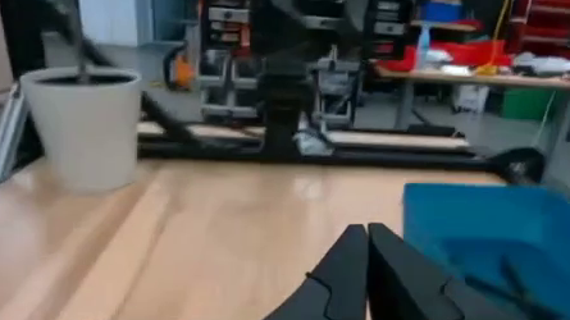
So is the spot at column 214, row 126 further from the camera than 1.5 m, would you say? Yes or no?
No
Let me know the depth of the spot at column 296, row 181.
0.603 m
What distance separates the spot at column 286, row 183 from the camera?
0.592 m
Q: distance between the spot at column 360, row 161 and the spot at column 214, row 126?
0.288 m
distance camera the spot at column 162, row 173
0.607 m
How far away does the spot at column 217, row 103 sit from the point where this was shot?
2.353 m
